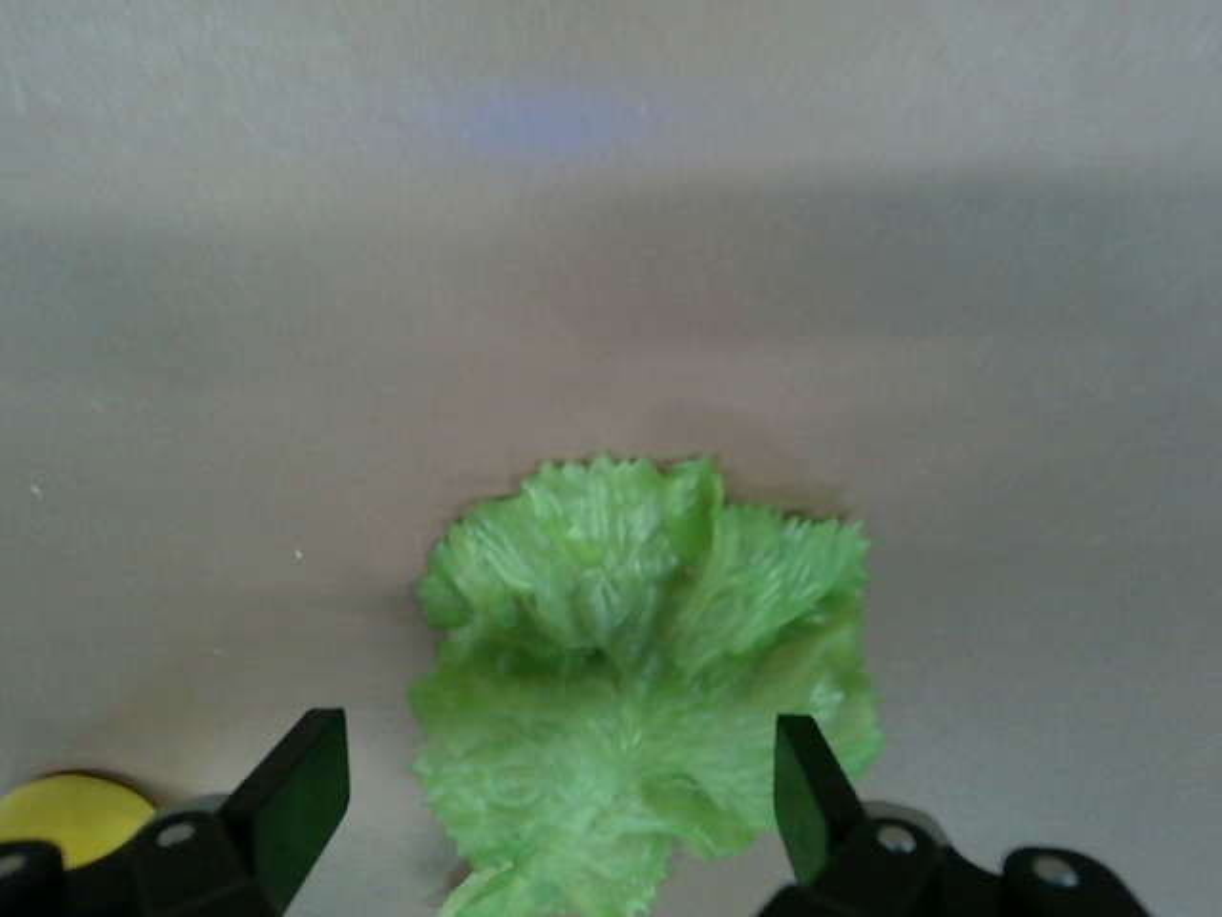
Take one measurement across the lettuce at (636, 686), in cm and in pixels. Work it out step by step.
Physical size ≈ 11.2 cm
Endpoints: (413, 686), (869, 686)
Apparent size = 869 - 413 = 456 px
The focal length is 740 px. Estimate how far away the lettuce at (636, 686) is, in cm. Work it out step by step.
Distance from the camera = focal length × physical size / apparent size = 740 × 11.2 / 456 = 18.2 cm
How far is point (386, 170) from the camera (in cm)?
14.6
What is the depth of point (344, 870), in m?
0.223
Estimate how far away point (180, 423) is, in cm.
16.6
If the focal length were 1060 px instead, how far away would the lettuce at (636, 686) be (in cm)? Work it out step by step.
Distance from the camera = focal length × physical size / apparent size = 1060 × 11.2 / 456 = 26.0 cm
